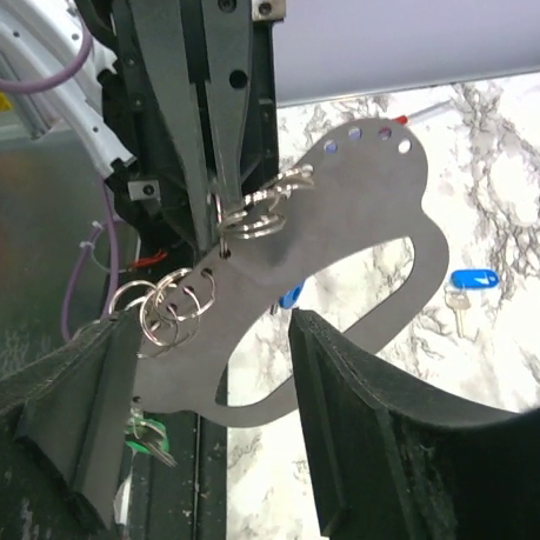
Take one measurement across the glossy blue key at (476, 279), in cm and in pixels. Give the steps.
Real size ≈ 5.0 cm
Edge pixels: (451, 279), (499, 279)
Size in the image = 499 − 451 = 48 px
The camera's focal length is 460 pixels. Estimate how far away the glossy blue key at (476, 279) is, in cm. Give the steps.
Distance from the camera = focal length × real size / size in the image = 460 × 5.0 / 48 = 47.9 cm
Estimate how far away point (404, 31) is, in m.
0.669
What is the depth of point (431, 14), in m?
0.649
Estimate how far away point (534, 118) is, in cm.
60.7
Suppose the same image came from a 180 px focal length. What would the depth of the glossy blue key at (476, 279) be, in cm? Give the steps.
Distance from the camera = focal length × real size / size in the image = 180 × 5.0 / 48 = 18.8 cm
